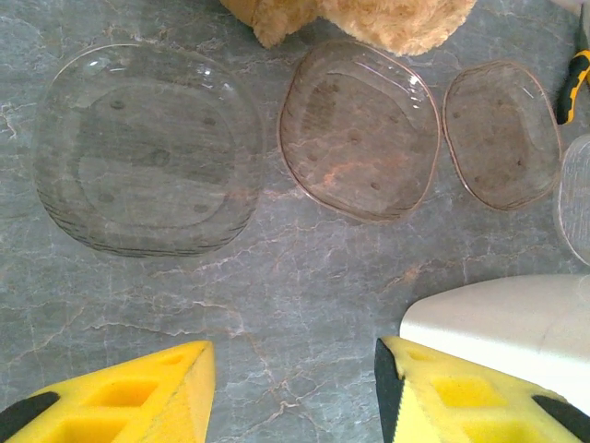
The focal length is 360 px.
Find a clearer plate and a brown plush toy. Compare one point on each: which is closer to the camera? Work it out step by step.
Clearer plate: pixel (150, 147), depth ≈ 25.5 cm
Brown plush toy: pixel (402, 27), depth ≈ 21.3 cm
Depths: 21.3 < 25.5
Answer: brown plush toy
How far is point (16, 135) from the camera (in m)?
0.229
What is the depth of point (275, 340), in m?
0.273
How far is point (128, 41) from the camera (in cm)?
25.6
